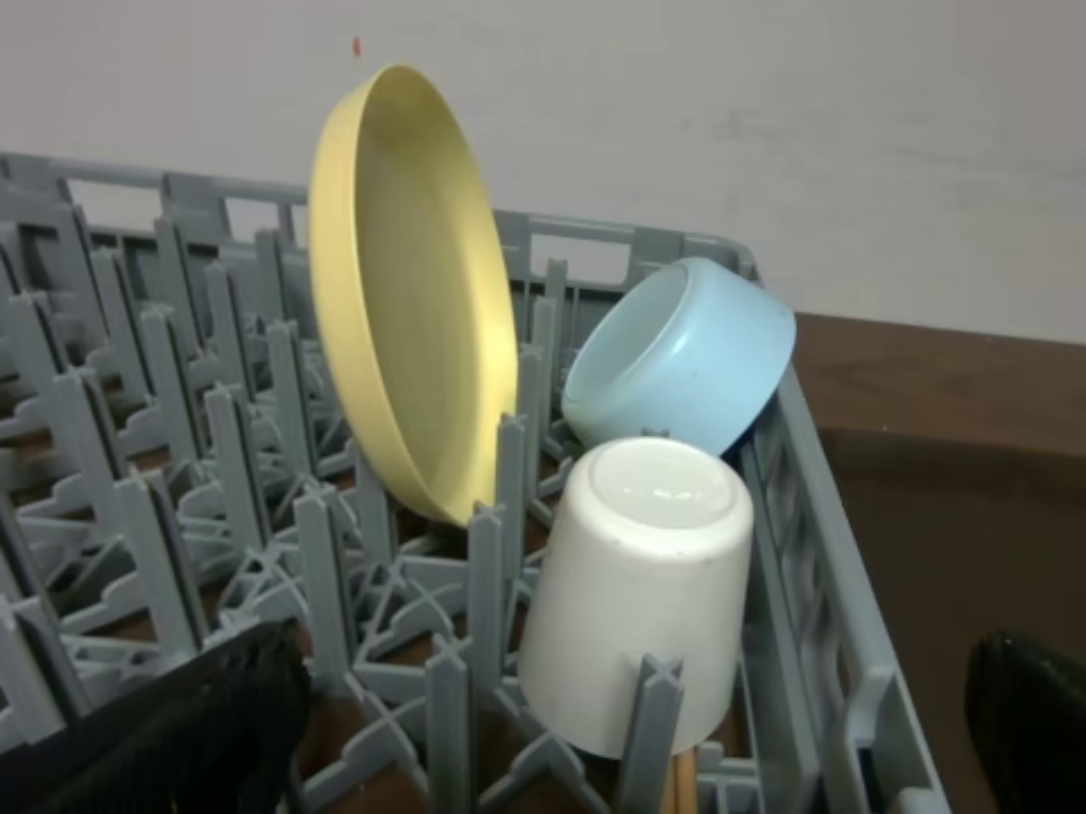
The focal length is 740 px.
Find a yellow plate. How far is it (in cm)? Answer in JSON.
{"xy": [410, 279], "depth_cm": 32.5}
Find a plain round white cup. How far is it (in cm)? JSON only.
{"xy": [648, 561], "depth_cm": 20.7}
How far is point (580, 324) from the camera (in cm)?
47.1
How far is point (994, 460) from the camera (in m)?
0.458
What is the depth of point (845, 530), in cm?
22.6
